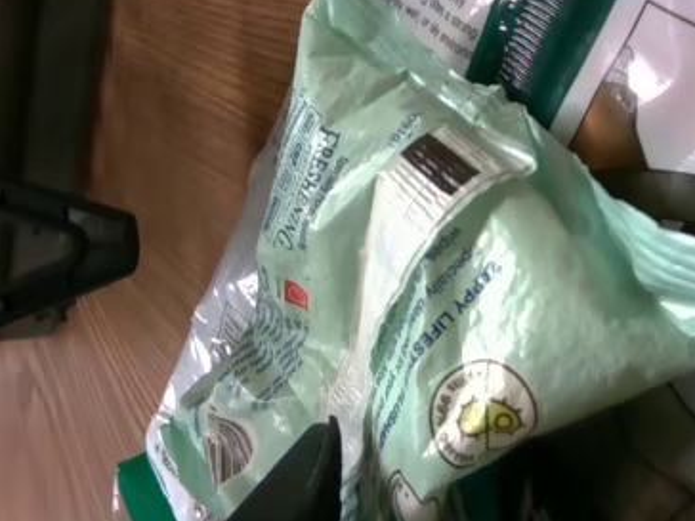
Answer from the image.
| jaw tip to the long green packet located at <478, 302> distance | 0.035 m |
